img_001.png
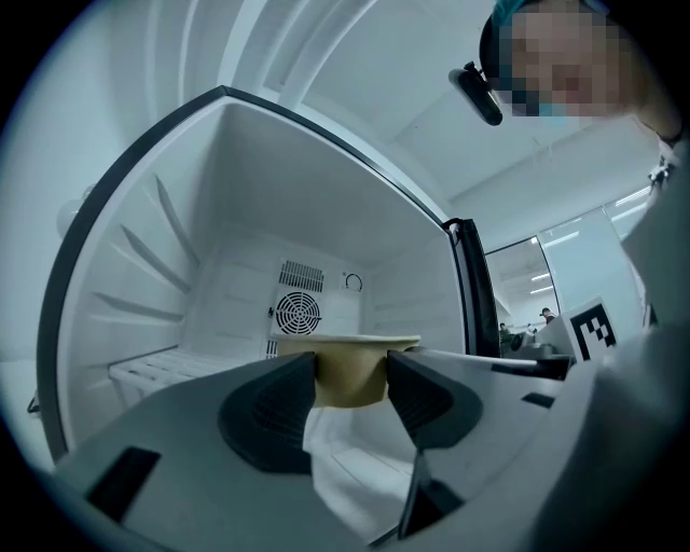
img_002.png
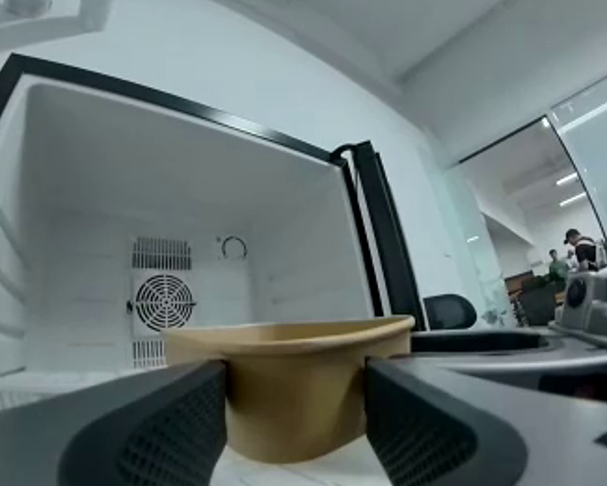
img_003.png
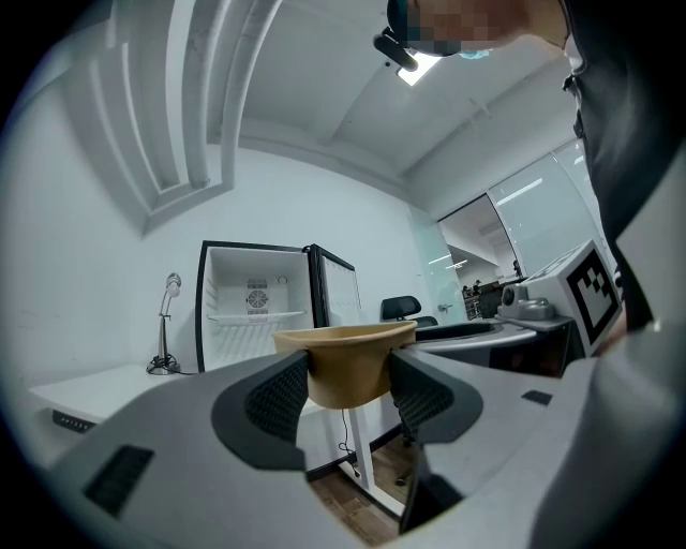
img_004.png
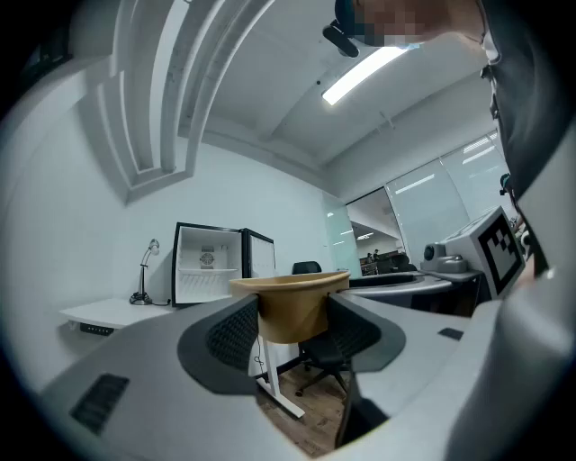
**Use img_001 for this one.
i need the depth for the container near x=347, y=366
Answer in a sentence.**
The image puts the container near x=347, y=366 at a depth of 88 mm.

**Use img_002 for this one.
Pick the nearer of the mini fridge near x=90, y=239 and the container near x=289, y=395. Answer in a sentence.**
Looking at the mini fridge near x=90, y=239 and the container near x=289, y=395, the camera sits closer to the container.

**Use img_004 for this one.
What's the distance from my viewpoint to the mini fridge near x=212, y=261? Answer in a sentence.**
Looking through the camera, the mini fridge near x=212, y=261 is about 892 mm away.

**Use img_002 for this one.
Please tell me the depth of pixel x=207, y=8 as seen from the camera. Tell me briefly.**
Measured from the camera, pixel x=207, y=8 is 971 mm away.

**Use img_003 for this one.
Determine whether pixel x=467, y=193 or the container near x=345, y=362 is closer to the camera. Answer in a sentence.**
Between pixel x=467, y=193 and the container near x=345, y=362, the lens is nearest to the container near x=345, y=362.

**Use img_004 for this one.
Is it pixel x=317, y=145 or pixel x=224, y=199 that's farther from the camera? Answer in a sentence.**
Of pixel x=317, y=145 and pixel x=224, y=199, the more distant from the viewpoint is pixel x=317, y=145.

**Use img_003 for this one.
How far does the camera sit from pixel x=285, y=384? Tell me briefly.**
The distance between the lens and pixel x=285, y=384 is 67 mm.

